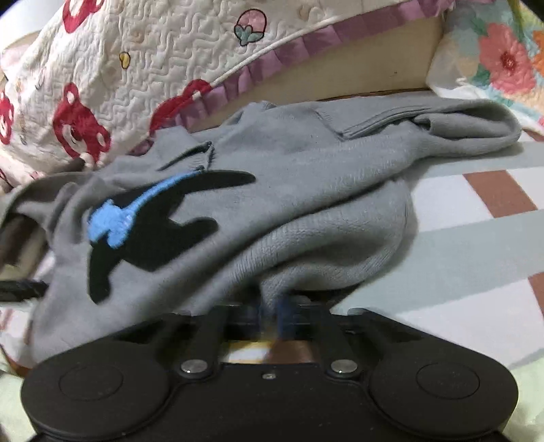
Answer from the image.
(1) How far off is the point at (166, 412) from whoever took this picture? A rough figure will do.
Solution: Estimated at 0.04 m.
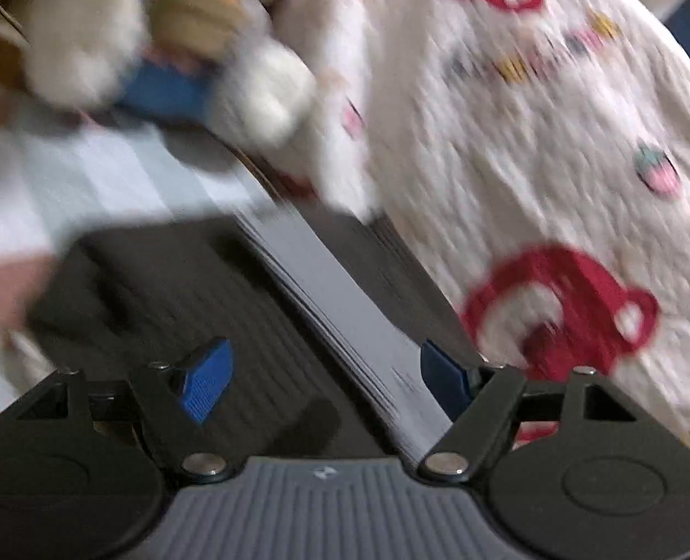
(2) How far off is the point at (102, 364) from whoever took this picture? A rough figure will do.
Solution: Estimated at 0.14 m.
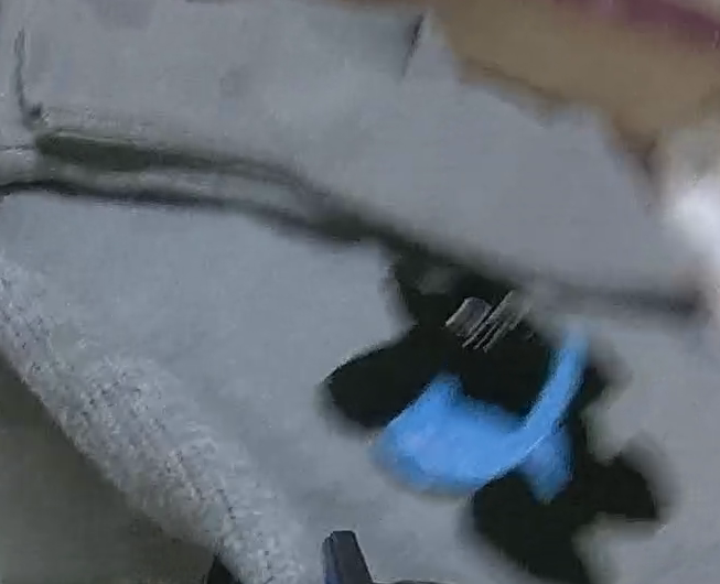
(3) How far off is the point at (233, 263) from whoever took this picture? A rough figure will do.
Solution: Estimated at 0.35 m.
